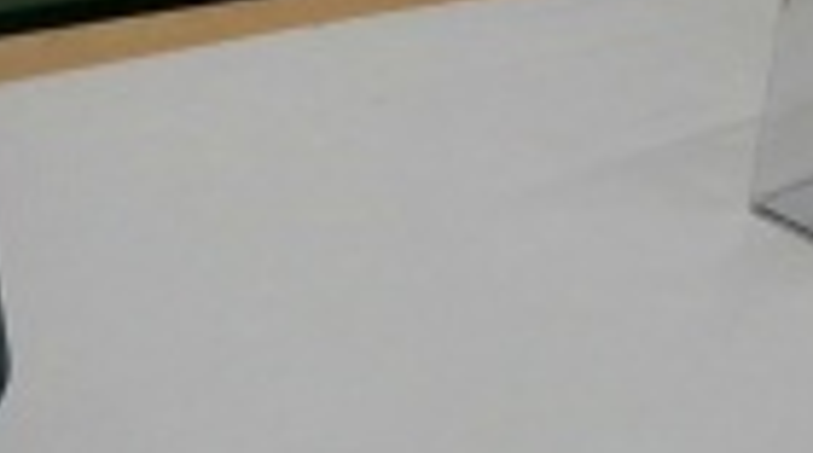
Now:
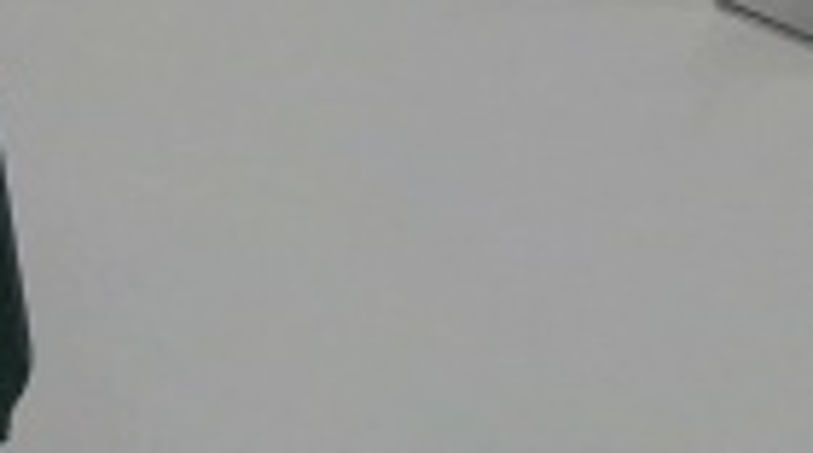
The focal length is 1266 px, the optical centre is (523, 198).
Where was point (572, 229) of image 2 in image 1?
[602, 429]
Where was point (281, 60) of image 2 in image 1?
[332, 243]
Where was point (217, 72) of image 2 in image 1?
[271, 251]
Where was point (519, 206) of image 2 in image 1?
[553, 403]
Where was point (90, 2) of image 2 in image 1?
[155, 174]
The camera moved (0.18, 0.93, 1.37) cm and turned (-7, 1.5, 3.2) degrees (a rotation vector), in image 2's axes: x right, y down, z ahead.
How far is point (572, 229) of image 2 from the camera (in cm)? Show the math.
Same point in image 1: (602, 429)
Lens distortion: small
With the camera's turn undone = (602, 429) rotated by (7, -1.5, -3.2) degrees = (576, 268)
Parallax in y = 268 - 229 = 39 px
Pixels from centre = 268 - 198 = 70 px
Depth = (focal length * move down - pixels from centre * move ahead) / parallax = (1266 * 0.93 - 70 * 1.37) / 39 = (1177.38 - 95.9) / 39 = 1081.48 / 39 = 27.7 cm
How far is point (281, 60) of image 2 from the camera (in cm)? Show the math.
Same point in image 1: (332, 243)
Lens distortion: small
With the camera's turn undone = (332, 243) rotated by (7, -1.5, -3.2) degrees = (296, 100)
Parallax in y = 100 - 60 = 40 px
Pixels from centre = 100 - 198 = -98 px
Depth = (focal length * move down - pixels from centre * move ahead) / parallax = (1266 * 0.93 - (-98) * 1.37) / 40 = (1177.38 - (-134.26)) / 40 = 1311.64 / 40 = 32.8 cm
